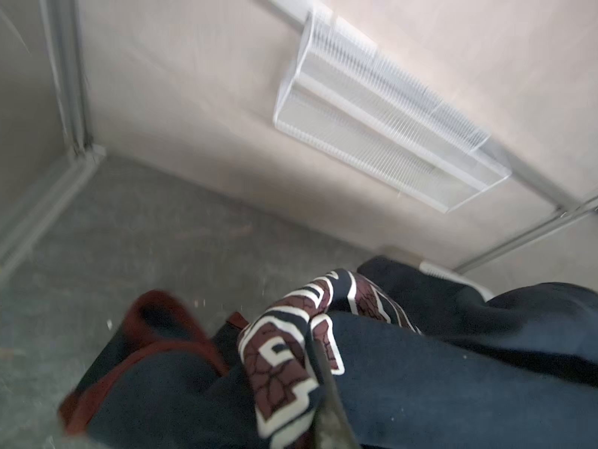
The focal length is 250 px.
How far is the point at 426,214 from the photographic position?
749 mm

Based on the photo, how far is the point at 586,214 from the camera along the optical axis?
669 millimetres

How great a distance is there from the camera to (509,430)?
0.384 ft

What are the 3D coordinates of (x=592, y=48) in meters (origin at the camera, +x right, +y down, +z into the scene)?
(0.510, -0.285, 0.422)

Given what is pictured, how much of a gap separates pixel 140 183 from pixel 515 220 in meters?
1.039

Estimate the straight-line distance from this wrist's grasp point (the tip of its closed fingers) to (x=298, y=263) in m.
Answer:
0.538

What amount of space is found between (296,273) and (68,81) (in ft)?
1.861

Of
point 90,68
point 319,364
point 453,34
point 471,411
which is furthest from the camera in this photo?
point 90,68

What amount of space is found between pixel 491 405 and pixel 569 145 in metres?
0.744

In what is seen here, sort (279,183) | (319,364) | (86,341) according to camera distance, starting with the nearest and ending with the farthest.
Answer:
(319,364) → (86,341) → (279,183)

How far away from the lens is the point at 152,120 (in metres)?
0.526

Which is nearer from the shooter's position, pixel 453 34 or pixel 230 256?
pixel 453 34

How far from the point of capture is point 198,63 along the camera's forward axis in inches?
17.59

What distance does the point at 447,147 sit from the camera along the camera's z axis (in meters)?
0.476

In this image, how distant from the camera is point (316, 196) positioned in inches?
27.21

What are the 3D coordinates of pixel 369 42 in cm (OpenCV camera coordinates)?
(11.8, -28.7, 41.1)

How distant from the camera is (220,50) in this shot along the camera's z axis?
431 millimetres

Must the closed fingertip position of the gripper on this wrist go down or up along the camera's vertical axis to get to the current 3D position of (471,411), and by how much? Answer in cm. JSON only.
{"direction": "down", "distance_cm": 3.0}

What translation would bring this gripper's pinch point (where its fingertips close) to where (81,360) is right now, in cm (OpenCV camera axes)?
(-30.9, 13.2, 26.7)

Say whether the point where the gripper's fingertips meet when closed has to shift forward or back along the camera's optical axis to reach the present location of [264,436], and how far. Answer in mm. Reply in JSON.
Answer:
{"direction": "back", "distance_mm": 36}

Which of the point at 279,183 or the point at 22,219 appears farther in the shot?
the point at 279,183

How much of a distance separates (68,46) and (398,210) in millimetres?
791

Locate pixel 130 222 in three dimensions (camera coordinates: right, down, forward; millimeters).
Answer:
(-329, -5, 490)

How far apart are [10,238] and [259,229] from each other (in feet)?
1.398

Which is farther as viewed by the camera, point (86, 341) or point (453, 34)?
point (453, 34)

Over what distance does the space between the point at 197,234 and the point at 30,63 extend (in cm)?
35.9

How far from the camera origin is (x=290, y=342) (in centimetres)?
8.6
